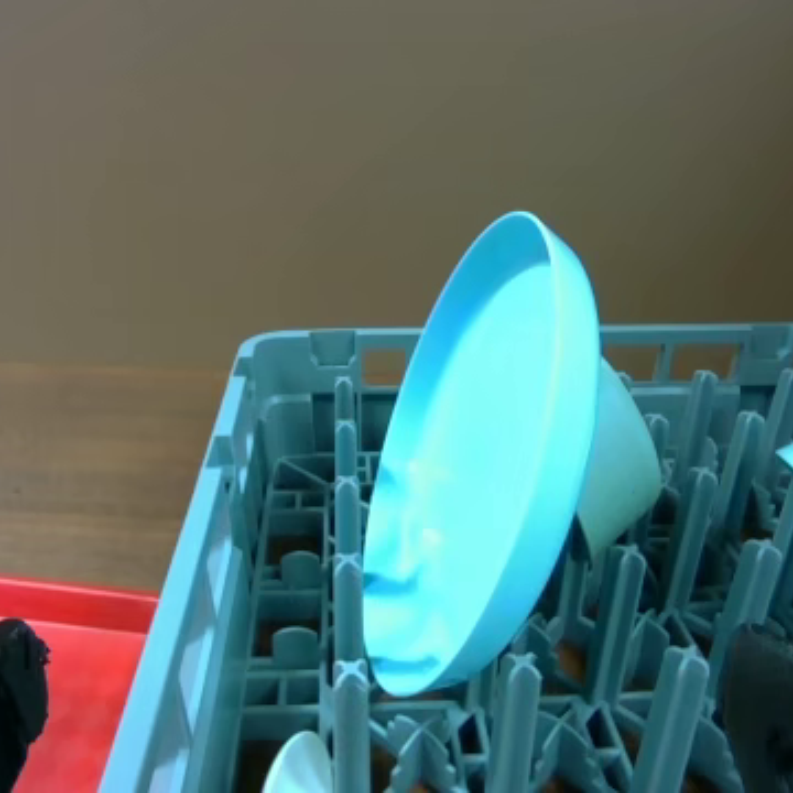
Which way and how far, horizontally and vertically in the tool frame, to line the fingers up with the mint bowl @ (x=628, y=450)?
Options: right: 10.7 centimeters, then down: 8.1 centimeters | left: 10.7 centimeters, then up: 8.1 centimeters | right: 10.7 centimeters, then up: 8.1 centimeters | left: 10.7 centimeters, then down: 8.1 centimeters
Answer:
right: 10.7 centimeters, then down: 8.1 centimeters
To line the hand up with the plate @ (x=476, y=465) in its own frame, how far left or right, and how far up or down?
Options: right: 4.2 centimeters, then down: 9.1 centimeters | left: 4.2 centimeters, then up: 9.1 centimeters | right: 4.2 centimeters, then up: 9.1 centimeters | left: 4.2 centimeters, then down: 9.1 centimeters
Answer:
right: 4.2 centimeters, then down: 9.1 centimeters
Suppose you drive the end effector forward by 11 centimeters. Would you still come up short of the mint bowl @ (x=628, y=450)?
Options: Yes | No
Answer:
Yes
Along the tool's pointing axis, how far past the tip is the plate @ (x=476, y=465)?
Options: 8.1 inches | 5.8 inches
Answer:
8.1 inches
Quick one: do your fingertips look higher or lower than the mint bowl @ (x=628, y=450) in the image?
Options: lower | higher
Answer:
lower
